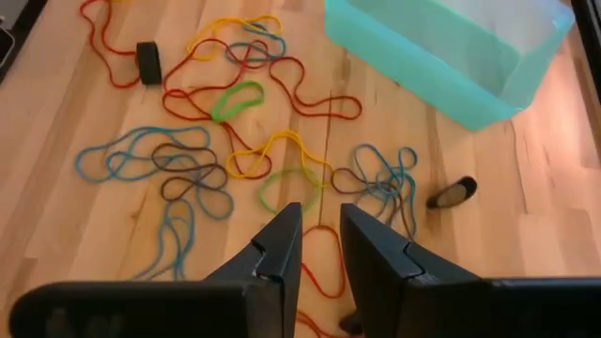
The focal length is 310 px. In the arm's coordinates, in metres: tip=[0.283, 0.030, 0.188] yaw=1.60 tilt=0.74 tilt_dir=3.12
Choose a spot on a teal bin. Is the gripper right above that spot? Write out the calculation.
Teal bin: at (466, 51)
Spot straight below the gripper: (300, 262)
Offset right in the image ≈ 0.225 m
Offset up in the image ≈ 0.274 m
Image right, in the arm's axes = (cos(yaw), sin(yaw)) = (cos(1.60), sin(1.60)) = (-0.029, 1.000)
Image up, in the arm's axes = (-sin(yaw), cos(yaw)) = (-1.000, -0.029)
Move = offset right * image right + offset up * image up = 0.225 * (-0.029, 1.000) + 0.274 * (-1.000, -0.029) = (-0.281, 0.217) m
New position = tip + move = (0.283, 0.030) + (-0.281, 0.217) = (0.002, 0.247) m
Length of the move = sqrt((-0.281)^2 + 0.217^2) = 0.355 m
Lined up (within 0.02 m)? 0.355 >= 0.02, so no
